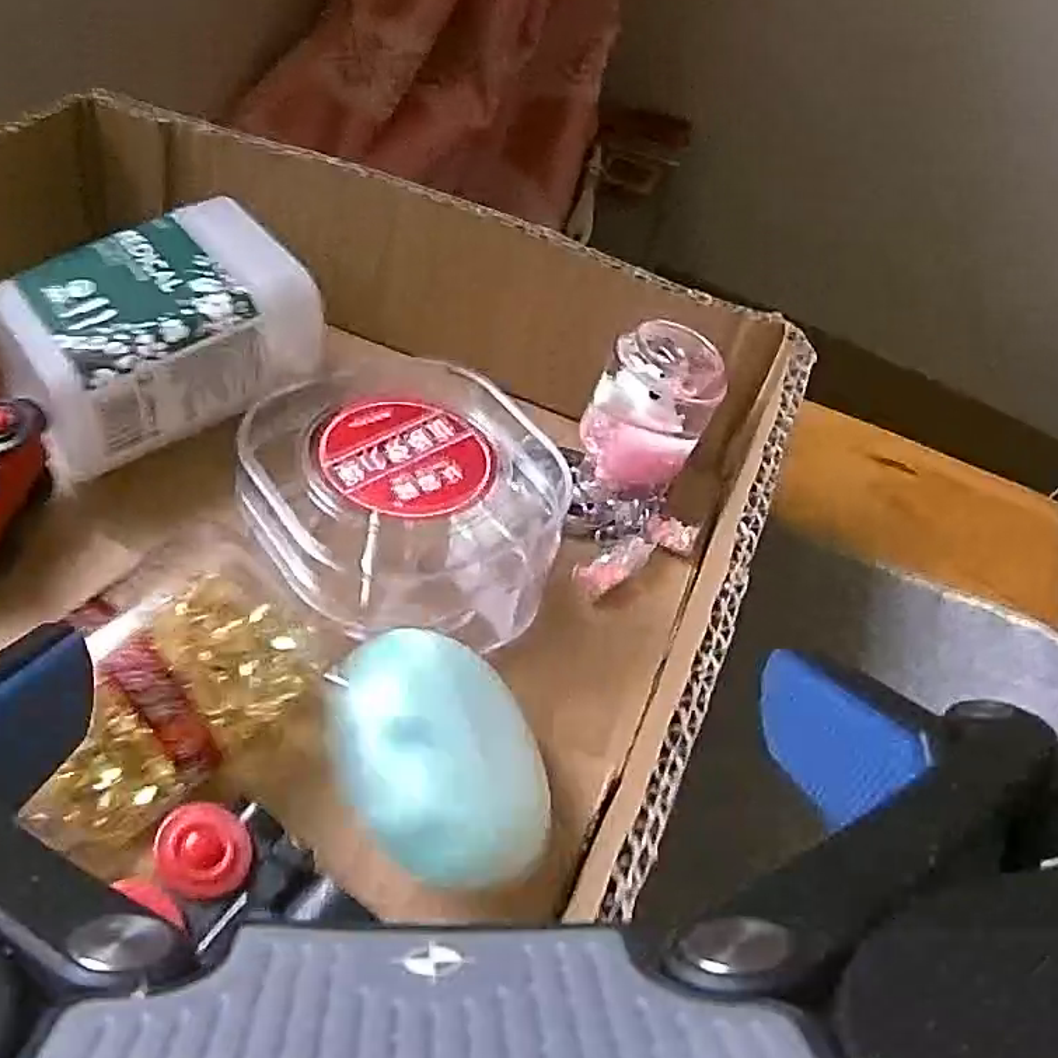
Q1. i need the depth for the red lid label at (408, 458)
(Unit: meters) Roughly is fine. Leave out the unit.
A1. 0.25

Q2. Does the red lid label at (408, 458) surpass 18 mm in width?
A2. yes

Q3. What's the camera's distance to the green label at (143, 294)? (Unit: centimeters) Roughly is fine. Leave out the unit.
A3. 28

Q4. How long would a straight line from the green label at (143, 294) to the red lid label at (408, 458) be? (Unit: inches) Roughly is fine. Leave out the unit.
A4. 4

